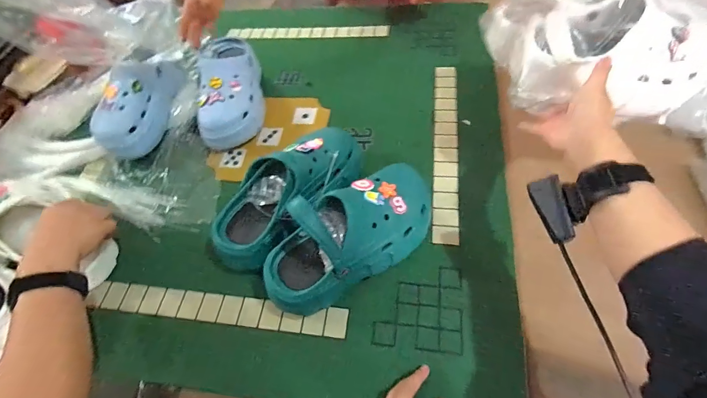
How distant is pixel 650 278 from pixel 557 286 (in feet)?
0.660

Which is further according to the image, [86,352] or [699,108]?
[699,108]

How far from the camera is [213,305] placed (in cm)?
52.2

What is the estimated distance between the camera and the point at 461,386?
44.2cm

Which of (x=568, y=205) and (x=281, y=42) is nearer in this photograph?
(x=568, y=205)

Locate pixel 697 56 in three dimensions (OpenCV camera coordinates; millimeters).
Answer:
(425, -175, 447)

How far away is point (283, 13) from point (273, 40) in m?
0.200

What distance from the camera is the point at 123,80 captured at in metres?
0.628

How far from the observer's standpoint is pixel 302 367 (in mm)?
472

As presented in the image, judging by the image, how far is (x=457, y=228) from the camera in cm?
54.8

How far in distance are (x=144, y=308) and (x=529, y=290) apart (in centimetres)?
54.6

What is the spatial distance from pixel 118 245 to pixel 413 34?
715mm

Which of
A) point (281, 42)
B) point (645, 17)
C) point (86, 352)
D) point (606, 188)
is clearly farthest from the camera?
point (281, 42)

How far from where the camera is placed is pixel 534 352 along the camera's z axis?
473 mm

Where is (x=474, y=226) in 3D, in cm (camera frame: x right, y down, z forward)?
(18.5, 4.2, 55.2)

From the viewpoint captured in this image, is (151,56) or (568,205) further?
(151,56)

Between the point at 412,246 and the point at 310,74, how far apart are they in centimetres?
46.5

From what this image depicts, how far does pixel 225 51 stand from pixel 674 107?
2.504ft

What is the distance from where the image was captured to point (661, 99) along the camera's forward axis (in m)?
0.463

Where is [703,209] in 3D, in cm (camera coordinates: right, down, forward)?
(51.1, 1.5, 53.0)

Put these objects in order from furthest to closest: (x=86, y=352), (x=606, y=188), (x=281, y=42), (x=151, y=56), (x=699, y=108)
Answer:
(x=281, y=42)
(x=151, y=56)
(x=699, y=108)
(x=86, y=352)
(x=606, y=188)

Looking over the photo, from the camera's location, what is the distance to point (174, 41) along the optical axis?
64.1cm

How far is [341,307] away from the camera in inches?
19.74
